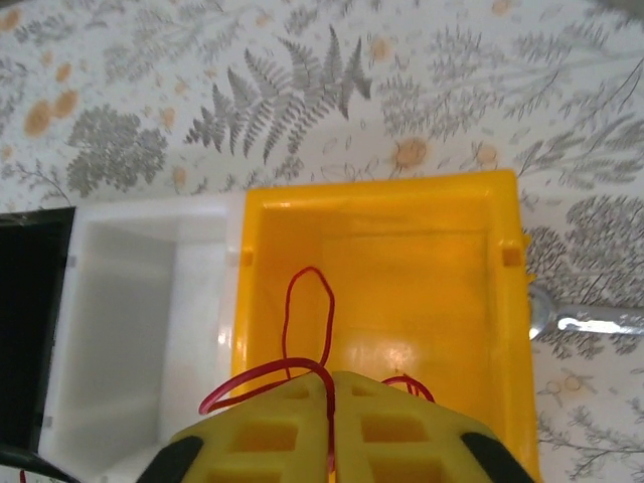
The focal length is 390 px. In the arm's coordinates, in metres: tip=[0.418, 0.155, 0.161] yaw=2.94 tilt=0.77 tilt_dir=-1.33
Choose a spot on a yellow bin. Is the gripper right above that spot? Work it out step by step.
Yellow bin: pixel (483, 192)
Going straight down, the gripper lands at: (422, 358)
Error right in the picture ≈ 0.040 m
Error up in the picture ≈ 0.066 m
Picture right, in the arm's axes = (cos(yaw), sin(yaw)) = (cos(2.94), sin(2.94)) = (-0.980, 0.200)
Picture up, in the arm's axes = (-sin(yaw), cos(yaw)) = (-0.200, -0.980)
Move = error right · picture right + error up · picture up = 0.040 · (-0.980, 0.200) + 0.066 · (-0.200, -0.980) = (-0.052, -0.057) m
Goal = tip + move = (0.418, 0.155) + (-0.052, -0.057) = (0.366, 0.098) m
Distance to move = √((-0.052)² + (-0.057)²) = 0.077 m
Lined up (within 0.02 m)? 0.077 ≥ 0.02, so no
